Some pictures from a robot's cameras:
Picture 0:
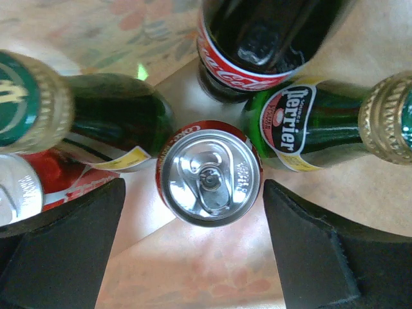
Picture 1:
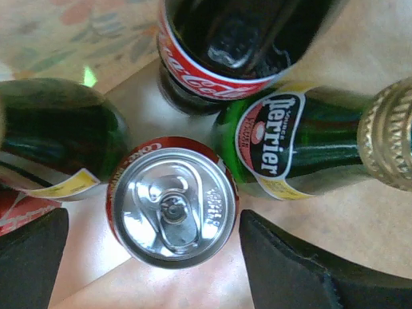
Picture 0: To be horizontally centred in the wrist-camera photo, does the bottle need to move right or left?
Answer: Left.
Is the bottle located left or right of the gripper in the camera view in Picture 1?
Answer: Right.
